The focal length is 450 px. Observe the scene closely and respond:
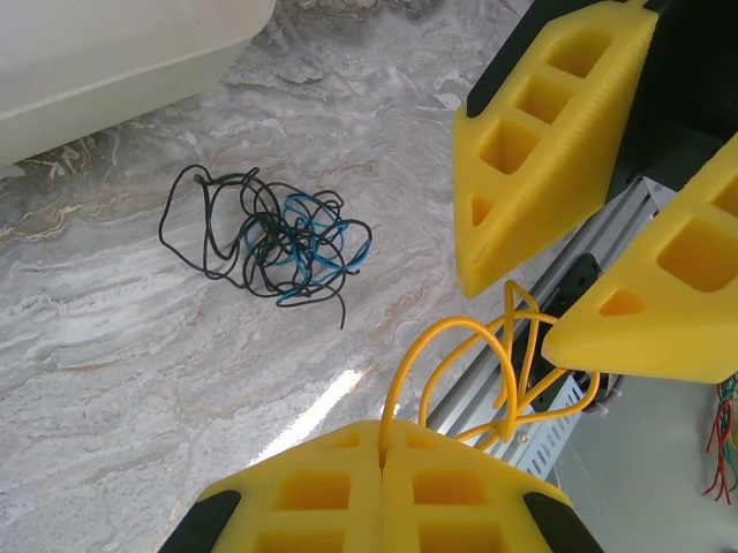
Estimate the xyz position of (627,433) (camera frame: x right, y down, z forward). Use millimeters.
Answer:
(295, 183, 523)

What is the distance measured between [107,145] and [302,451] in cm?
25.9

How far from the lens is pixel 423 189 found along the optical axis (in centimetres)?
40.0

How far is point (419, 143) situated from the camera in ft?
1.332

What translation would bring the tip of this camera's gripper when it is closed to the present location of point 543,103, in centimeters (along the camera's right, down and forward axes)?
(3.5, -7.2, 0.4)

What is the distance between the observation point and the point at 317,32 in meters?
0.362

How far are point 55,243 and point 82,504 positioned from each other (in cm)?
13.6

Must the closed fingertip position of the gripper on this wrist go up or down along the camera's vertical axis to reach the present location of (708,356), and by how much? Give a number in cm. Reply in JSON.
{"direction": "up", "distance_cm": 2.1}

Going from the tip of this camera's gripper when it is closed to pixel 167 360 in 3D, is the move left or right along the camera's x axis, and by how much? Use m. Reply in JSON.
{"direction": "left", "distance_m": 0.122}

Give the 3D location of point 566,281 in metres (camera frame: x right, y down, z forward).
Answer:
(0.208, 0.005, 0.488)

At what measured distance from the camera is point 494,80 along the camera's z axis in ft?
0.325

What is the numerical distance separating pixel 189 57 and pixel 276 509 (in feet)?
0.733

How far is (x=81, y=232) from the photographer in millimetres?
248

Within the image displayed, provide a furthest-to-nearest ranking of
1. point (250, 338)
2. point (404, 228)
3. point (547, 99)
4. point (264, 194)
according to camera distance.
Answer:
point (404, 228) → point (264, 194) → point (250, 338) → point (547, 99)

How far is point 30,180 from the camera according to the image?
0.239 meters

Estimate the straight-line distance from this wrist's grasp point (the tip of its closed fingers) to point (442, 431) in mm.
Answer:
288

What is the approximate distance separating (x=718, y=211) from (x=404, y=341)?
297 mm

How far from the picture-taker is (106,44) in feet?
0.878

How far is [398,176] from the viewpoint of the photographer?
1.266 ft

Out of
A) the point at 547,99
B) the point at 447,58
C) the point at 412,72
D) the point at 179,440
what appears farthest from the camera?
the point at 447,58

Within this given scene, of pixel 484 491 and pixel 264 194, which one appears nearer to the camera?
pixel 484 491

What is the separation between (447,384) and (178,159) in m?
0.265

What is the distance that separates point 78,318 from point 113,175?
84mm

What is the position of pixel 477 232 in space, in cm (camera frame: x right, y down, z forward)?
(2.1, -0.9, 9.3)

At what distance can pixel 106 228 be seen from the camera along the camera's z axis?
0.838ft

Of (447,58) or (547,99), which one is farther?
(447,58)

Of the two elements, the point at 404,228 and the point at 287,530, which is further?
the point at 404,228
